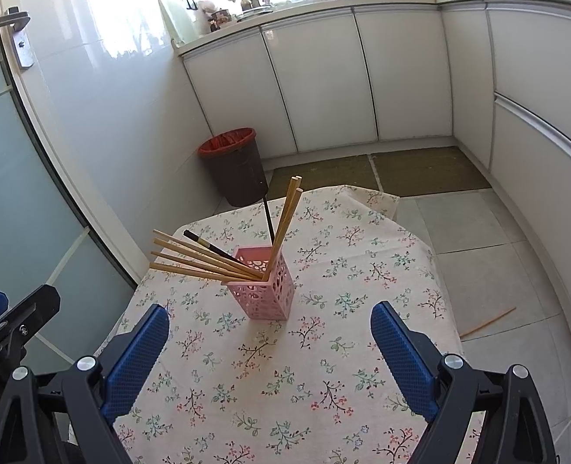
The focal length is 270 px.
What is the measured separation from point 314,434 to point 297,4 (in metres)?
1.890

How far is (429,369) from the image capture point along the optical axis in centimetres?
6.9

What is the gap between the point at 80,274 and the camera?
438mm

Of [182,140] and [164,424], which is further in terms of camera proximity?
[182,140]

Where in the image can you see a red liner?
(229, 141)

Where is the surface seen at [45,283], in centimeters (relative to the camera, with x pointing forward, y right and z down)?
(34.6, -44.6, 9.6)

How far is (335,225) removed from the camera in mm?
552

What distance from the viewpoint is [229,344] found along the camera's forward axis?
401mm

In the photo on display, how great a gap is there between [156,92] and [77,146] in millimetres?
461

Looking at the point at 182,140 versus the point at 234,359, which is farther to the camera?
the point at 182,140

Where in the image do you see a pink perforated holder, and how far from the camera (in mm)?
[265,285], 352 mm

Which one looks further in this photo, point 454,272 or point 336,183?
point 336,183

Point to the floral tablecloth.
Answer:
(275, 383)

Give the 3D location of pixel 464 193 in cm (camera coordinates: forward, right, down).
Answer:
(89.8, 72.0, -15.4)

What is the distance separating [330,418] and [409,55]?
1.275 metres

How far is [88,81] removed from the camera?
53.4cm

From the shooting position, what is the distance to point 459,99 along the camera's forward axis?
0.915 meters

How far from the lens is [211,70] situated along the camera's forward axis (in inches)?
41.50

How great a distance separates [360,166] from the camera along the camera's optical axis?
4.037ft

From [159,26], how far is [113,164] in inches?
28.94
